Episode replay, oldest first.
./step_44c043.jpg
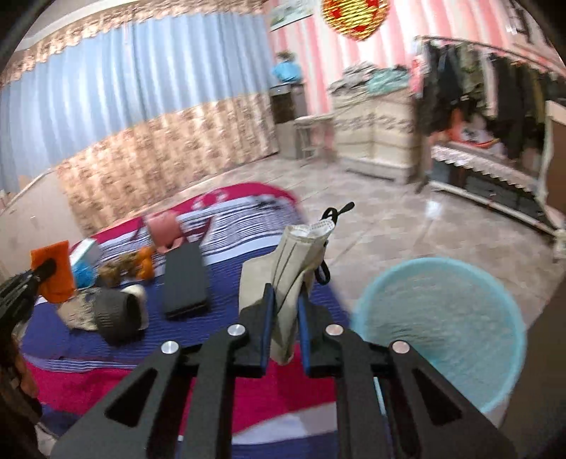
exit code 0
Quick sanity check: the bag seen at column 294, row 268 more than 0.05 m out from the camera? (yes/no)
yes
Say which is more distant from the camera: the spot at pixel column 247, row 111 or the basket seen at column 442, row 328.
the spot at pixel column 247, row 111
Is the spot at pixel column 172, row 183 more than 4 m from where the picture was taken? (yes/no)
no
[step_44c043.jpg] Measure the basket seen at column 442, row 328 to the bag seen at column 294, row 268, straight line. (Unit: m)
~0.39 m
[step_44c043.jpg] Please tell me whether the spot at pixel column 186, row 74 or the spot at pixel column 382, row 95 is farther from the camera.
the spot at pixel column 186, row 74
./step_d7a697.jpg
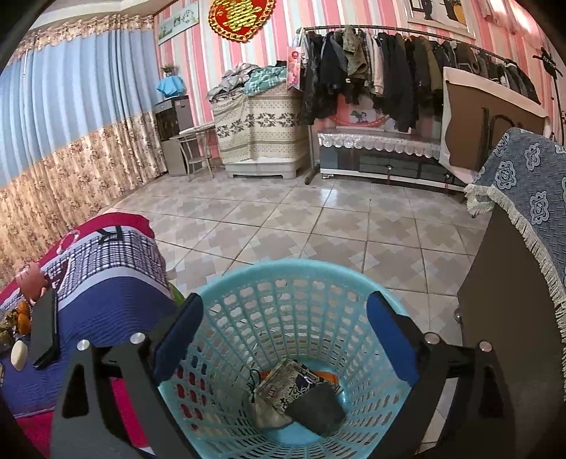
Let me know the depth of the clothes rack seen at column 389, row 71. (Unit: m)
~1.05 m
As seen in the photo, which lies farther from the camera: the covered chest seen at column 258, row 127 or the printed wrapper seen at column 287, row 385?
the covered chest
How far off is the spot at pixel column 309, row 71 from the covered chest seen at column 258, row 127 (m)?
~0.65 m
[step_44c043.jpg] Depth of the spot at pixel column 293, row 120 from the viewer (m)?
~2.49 m
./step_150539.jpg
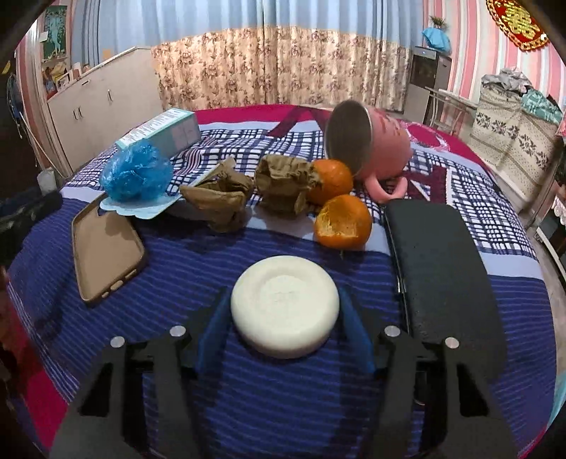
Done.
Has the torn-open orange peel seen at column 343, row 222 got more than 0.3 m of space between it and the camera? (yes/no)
no
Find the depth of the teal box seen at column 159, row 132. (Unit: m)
~0.22 m
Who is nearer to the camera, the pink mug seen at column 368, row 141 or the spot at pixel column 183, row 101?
the pink mug seen at column 368, row 141
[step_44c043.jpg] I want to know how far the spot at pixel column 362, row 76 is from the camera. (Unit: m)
~1.44 m
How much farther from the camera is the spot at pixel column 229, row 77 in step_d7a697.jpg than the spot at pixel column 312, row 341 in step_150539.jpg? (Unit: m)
1.39 m
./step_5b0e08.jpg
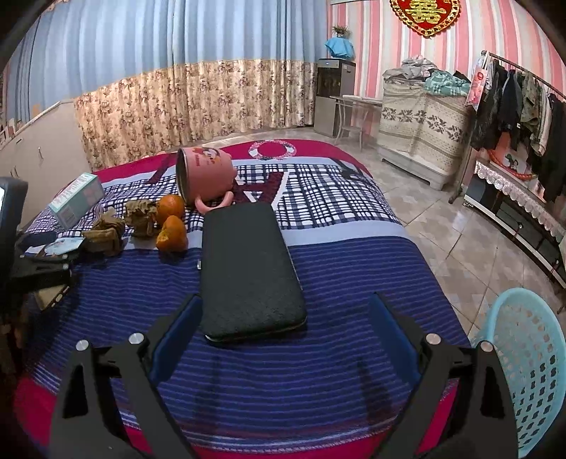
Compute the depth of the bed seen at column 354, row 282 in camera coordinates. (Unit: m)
~0.18 m
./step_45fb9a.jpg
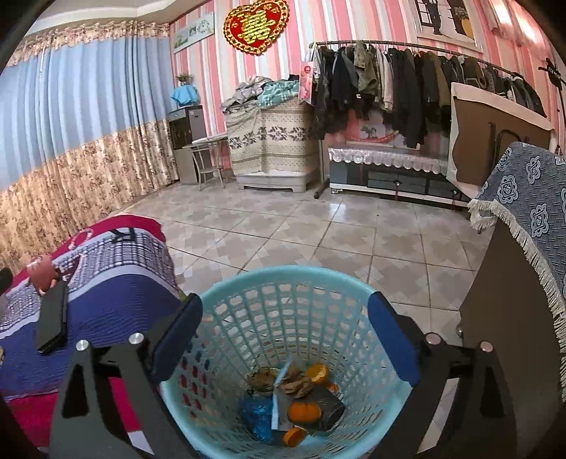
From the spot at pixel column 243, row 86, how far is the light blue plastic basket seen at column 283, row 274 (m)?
~1.98 m
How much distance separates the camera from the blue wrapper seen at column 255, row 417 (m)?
~0.24 m
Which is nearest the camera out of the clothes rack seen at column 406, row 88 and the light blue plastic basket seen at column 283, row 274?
the light blue plastic basket
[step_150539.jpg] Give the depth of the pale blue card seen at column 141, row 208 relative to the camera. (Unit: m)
~0.16 m
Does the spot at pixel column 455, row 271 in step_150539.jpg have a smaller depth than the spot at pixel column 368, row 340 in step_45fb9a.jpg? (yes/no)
yes
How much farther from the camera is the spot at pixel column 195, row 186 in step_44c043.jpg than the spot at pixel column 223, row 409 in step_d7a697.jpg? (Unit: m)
2.24 m
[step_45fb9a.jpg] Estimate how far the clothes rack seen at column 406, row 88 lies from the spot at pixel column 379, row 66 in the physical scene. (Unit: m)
~0.26 m
